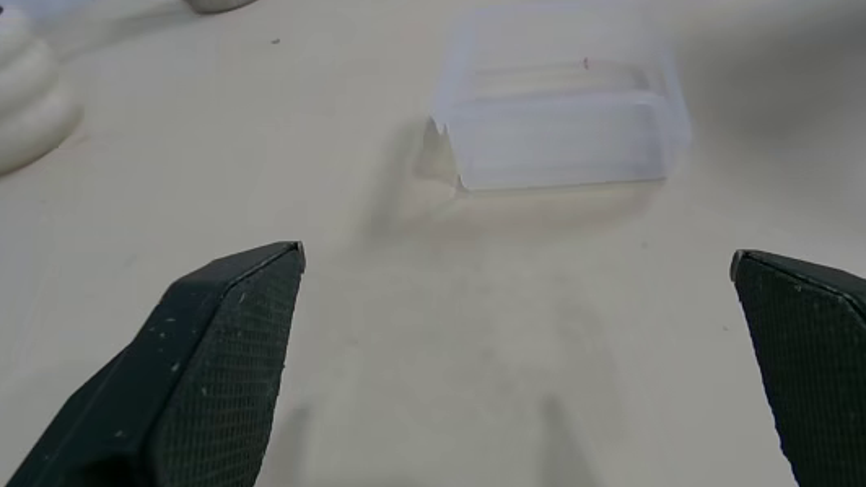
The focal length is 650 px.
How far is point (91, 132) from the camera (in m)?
0.424
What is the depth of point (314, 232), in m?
0.305
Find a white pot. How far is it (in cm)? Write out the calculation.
Pixel: (4, 98)
Endpoints: (17, 8), (17, 168)
Apparent size = 168 - 8 = 160 px
True size ≈ 10.1 cm
Distance = focal length * true size / apparent size = 650 * 10.1 / 160 = 41.0 cm
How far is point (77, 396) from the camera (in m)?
0.063
